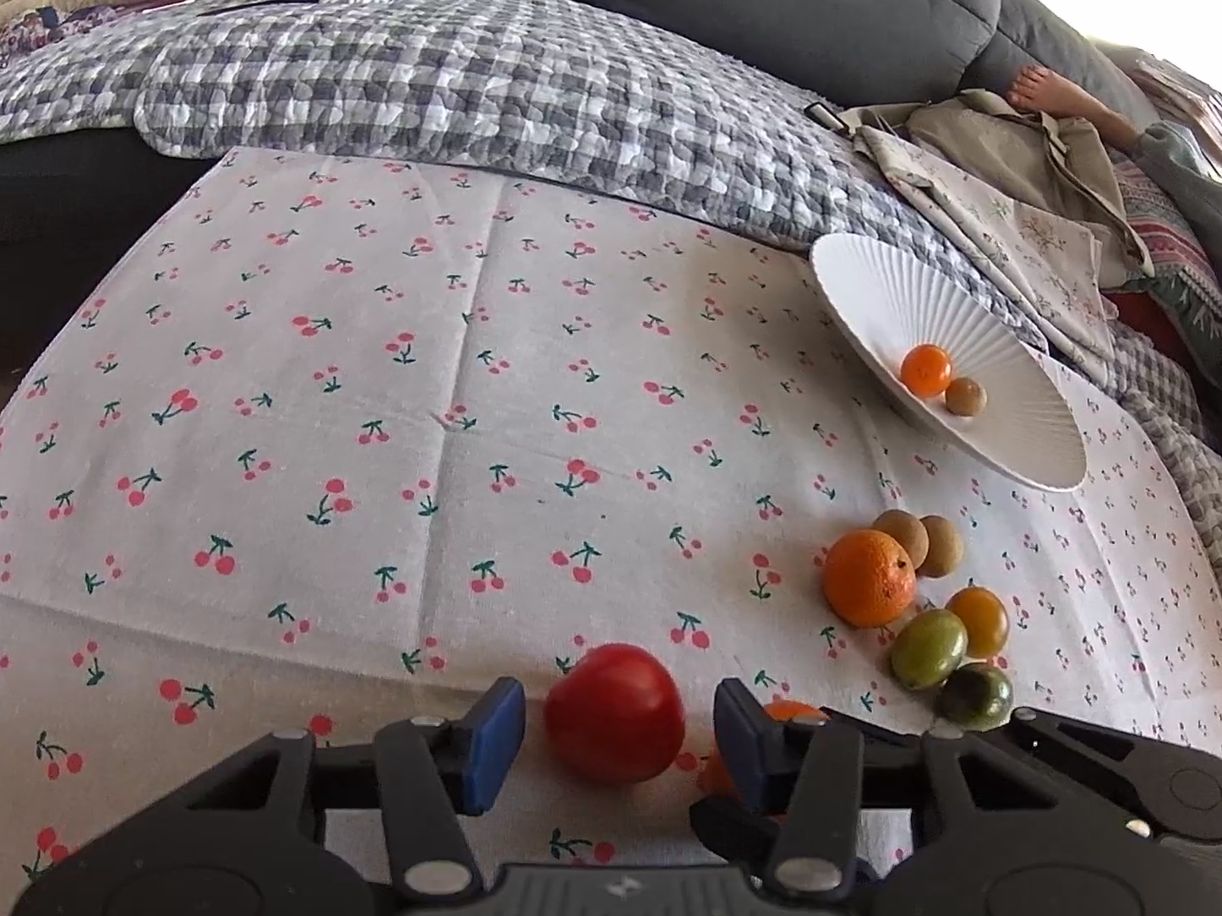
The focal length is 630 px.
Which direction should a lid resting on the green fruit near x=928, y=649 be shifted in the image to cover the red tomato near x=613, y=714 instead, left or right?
Left.
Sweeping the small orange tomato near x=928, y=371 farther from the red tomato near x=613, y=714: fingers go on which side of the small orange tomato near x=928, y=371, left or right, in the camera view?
Left.
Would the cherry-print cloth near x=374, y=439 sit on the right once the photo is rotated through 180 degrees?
Yes.
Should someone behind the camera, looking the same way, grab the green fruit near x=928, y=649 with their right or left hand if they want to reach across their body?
Left.
